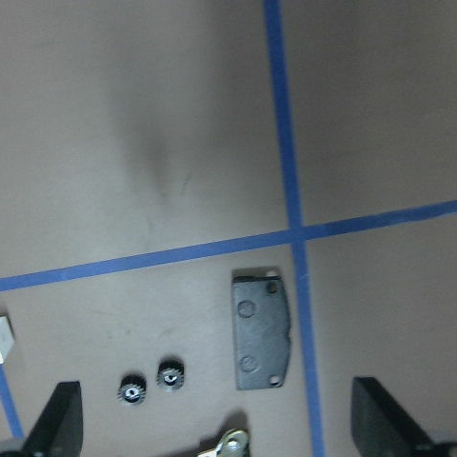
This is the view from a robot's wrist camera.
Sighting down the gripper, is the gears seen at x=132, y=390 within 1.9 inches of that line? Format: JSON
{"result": false}
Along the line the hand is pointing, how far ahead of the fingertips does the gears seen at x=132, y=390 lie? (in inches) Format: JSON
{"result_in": 7}
